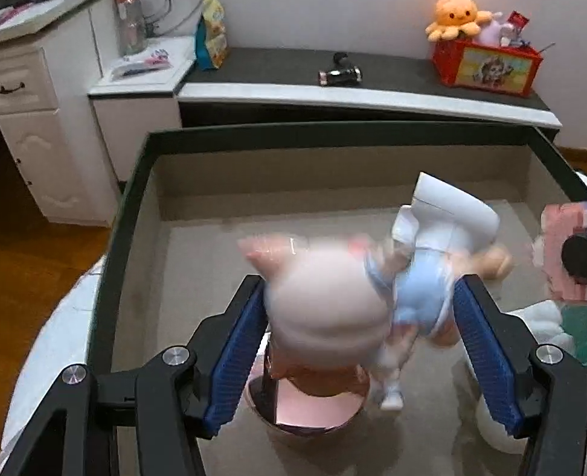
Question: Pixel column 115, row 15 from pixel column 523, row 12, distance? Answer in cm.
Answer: Measured in 3D, the distance from pixel column 115, row 15 to pixel column 523, row 12 is 141.2 cm.

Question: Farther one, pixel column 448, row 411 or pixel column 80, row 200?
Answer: Comparing pixel column 80, row 200 and pixel column 448, row 411, the more distant object is pixel column 80, row 200.

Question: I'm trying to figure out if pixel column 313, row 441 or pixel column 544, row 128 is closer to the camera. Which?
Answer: Between pixel column 313, row 441 and pixel column 544, row 128, the one closer to the camera is pixel column 313, row 441.

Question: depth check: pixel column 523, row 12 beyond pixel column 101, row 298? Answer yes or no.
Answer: Yes

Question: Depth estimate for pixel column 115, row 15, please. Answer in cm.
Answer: In camera coordinates, pixel column 115, row 15 has a depth of 95.7 cm.

